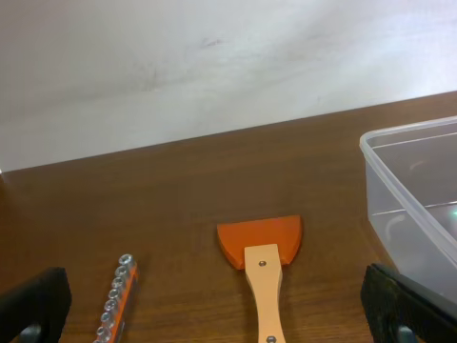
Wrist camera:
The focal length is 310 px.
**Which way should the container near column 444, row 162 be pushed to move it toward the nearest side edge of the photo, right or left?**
right

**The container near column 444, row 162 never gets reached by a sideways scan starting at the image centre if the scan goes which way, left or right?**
left

